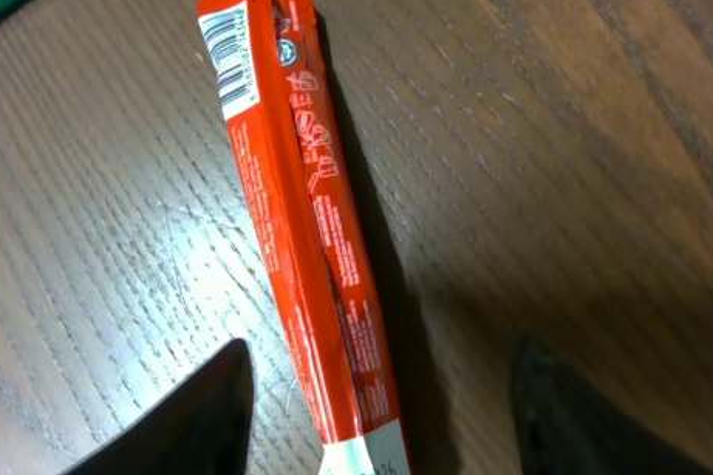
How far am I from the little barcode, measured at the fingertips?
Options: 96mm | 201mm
96mm
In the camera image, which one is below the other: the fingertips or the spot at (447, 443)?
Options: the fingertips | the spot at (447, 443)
the spot at (447, 443)
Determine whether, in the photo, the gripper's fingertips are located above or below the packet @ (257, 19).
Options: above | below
below
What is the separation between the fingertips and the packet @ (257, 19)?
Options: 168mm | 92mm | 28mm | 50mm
92mm
